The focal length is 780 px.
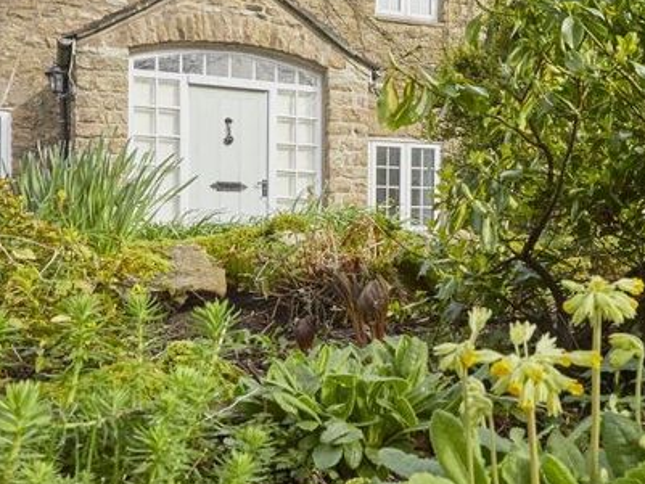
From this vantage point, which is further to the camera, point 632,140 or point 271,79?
point 271,79

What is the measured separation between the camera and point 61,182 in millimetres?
5616

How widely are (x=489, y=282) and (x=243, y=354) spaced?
1.01 meters

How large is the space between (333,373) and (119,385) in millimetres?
519

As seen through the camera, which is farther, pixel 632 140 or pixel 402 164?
pixel 402 164

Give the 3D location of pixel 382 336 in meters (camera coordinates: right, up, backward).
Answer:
(0.23, -0.36, -2.96)

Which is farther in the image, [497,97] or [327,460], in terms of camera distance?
[497,97]

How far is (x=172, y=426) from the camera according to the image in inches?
59.1

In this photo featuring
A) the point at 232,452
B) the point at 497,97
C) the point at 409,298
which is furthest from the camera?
the point at 409,298

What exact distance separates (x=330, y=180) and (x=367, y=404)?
905 centimetres

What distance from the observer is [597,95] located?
102 inches

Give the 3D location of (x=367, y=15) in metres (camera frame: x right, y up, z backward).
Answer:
(0.69, 3.49, -11.76)

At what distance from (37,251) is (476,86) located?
72.1 inches

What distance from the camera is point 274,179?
10812 millimetres

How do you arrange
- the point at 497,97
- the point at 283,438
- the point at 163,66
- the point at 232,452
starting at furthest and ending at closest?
the point at 163,66 → the point at 497,97 → the point at 283,438 → the point at 232,452

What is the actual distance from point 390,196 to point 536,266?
8.83 meters

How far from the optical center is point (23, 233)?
307 cm

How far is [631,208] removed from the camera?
120 inches

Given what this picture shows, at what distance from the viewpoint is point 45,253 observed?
125 inches

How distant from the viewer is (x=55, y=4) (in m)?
10.0

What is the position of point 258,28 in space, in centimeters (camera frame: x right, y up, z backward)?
(-86, 287, -1030)

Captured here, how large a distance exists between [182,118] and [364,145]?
103 inches

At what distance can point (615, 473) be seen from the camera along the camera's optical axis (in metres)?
1.51
